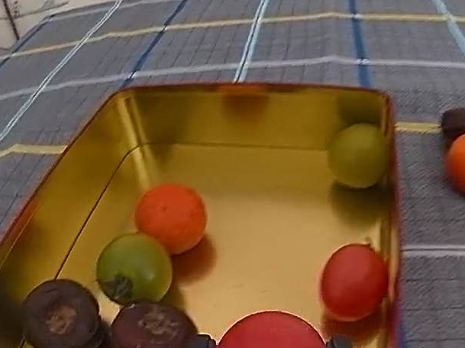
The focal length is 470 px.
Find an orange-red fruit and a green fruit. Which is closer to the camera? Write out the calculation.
Orange-red fruit: at (169, 214), depth ≈ 23.2 cm
Green fruit: at (135, 265), depth ≈ 20.7 cm
Compare the depths: 20.7 < 23.2
Answer: green fruit
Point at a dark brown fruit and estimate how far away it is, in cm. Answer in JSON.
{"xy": [152, 335], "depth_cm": 18.7}
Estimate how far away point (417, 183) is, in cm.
27.3
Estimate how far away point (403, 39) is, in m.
0.415
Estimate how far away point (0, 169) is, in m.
0.324
